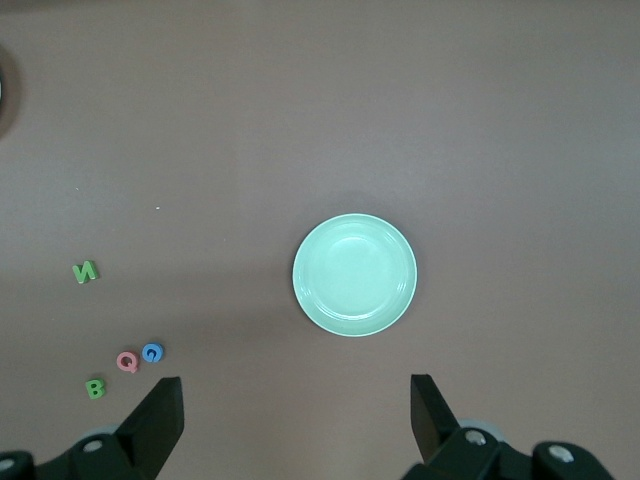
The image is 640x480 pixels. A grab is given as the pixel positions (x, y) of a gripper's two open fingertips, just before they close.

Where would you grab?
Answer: [[284, 284], [316, 278]]

